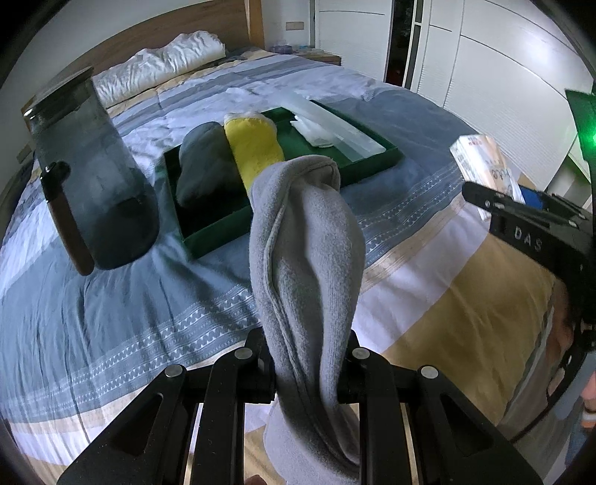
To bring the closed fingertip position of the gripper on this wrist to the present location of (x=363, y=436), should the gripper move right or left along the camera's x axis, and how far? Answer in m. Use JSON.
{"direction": "right", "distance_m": 0.018}

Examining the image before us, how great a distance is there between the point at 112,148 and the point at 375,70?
1432 millimetres

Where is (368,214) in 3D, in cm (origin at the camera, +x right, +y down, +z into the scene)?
(6.9, -3.7, 22.1)

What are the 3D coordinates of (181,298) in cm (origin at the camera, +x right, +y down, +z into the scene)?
(-10.5, 4.2, 18.5)

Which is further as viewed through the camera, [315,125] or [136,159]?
[136,159]

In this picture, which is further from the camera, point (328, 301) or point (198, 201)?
point (198, 201)

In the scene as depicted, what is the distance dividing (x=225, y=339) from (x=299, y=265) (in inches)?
4.58

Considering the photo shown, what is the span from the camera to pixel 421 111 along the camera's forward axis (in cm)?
36.4

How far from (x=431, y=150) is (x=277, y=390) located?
358 mm

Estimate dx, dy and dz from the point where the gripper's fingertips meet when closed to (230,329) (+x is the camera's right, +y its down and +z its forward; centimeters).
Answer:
(-5.4, 2.6, 4.0)

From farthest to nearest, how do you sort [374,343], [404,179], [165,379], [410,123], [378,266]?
[410,123] → [404,179] → [378,266] → [374,343] → [165,379]

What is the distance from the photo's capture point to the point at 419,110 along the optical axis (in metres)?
0.36

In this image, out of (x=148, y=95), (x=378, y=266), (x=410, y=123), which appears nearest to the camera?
(x=378, y=266)

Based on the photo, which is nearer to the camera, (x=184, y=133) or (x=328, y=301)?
(x=328, y=301)

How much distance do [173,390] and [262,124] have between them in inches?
11.56

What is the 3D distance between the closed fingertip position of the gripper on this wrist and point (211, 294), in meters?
0.09

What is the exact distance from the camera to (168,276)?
0.20 metres

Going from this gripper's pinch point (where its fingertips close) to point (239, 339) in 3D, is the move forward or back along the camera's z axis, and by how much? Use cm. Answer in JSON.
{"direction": "forward", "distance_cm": 3.5}

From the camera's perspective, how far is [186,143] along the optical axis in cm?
25.8

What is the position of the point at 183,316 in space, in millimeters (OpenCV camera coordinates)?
(-99, 55, 176)

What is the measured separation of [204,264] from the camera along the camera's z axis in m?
0.20

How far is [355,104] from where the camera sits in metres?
0.37

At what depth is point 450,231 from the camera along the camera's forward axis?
0.673ft

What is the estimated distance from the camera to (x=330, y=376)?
7.1 cm

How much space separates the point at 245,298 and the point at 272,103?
0.41m

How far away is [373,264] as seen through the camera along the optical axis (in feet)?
0.63

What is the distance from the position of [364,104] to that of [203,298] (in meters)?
0.43
